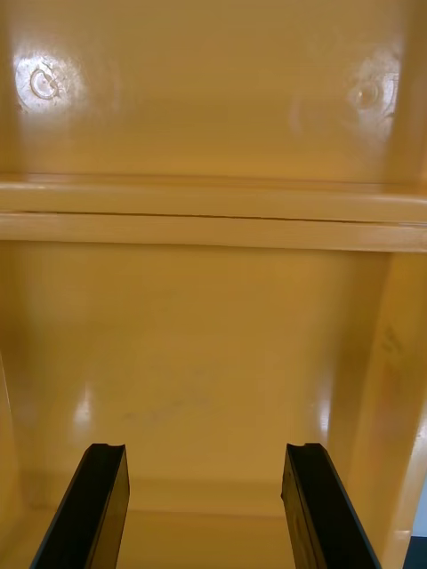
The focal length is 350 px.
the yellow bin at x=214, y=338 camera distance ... 28.0 centimetres.
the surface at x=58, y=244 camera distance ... 25.9 centimetres.
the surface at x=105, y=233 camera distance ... 19.1 centimetres.
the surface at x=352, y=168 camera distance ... 24.1 centimetres.
